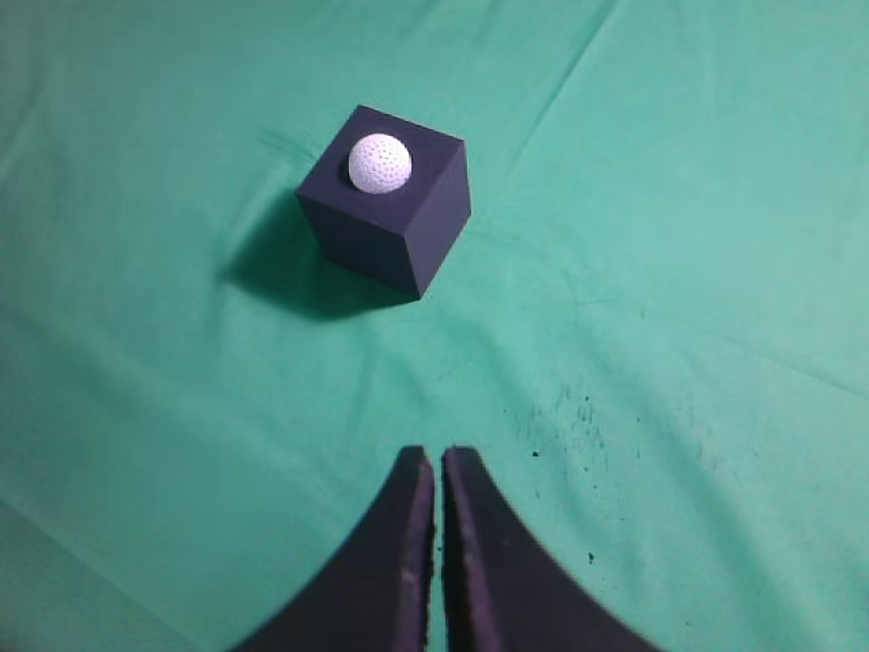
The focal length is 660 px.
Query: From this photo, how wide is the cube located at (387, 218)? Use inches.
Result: 4.3in
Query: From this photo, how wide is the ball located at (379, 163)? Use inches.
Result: 1.5in
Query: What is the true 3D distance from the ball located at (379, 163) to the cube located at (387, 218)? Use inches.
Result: 1.4in
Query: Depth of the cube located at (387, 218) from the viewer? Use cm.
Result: 39.9cm
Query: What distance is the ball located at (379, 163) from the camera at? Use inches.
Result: 16.0in
